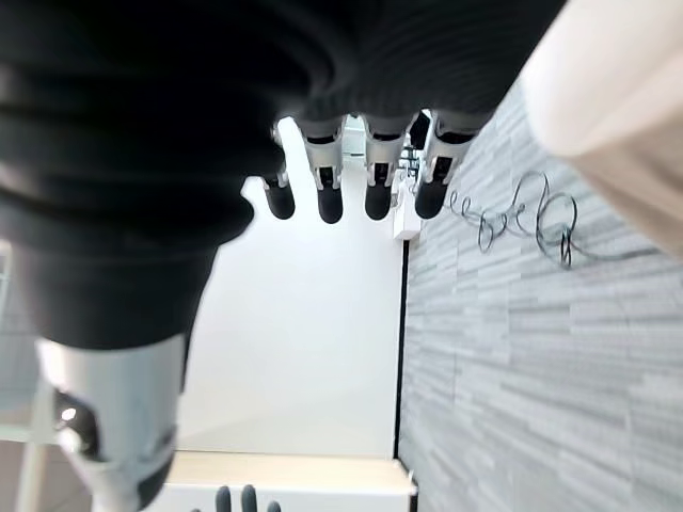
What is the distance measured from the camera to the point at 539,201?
1153 mm

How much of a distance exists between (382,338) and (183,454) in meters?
1.64

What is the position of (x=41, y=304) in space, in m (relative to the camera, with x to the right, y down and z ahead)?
(-0.055, 0.006, 0.065)

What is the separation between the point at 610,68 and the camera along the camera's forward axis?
0.24 meters

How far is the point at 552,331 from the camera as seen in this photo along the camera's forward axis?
104.3 cm

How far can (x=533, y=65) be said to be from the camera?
325mm

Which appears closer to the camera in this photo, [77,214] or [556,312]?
[77,214]

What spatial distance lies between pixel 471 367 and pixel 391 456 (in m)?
1.29

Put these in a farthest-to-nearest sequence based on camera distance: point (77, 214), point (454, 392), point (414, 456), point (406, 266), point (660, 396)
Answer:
point (406, 266), point (414, 456), point (454, 392), point (660, 396), point (77, 214)

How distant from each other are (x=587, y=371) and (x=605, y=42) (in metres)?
0.94

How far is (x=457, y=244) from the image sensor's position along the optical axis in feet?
5.71

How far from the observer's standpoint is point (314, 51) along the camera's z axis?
6.1 centimetres

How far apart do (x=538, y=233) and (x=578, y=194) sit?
189 mm

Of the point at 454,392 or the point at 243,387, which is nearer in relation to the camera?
the point at 454,392

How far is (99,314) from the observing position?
0.07 m

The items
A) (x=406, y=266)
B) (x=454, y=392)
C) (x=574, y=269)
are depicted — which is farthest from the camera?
(x=406, y=266)

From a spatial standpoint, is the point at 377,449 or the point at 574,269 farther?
the point at 377,449

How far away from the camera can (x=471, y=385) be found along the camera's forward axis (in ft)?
4.92

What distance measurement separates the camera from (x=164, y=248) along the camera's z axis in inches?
2.53

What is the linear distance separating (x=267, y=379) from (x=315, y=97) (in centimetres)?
254.7

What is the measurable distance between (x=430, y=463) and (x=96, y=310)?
7.131 ft

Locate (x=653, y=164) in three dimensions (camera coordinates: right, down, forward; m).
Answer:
(0.231, -0.077, 0.235)

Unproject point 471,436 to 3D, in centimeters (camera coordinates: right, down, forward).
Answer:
(63.2, 70.8, 146.6)
